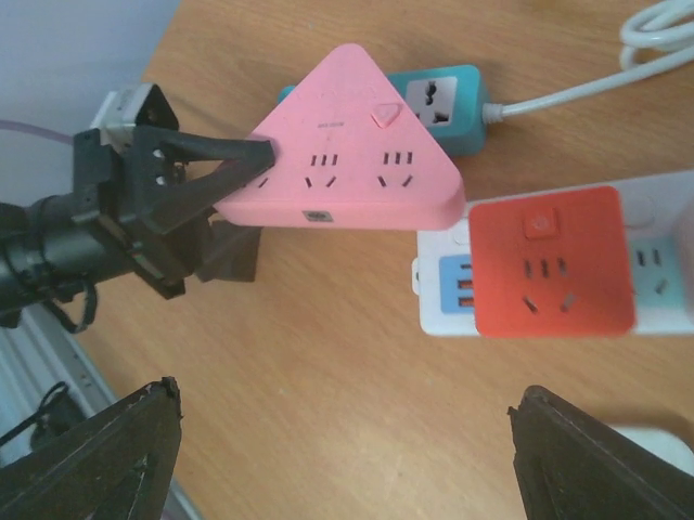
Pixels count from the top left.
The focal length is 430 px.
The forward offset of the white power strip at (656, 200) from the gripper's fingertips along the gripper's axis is 12.9 cm.
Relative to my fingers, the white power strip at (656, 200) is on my right.
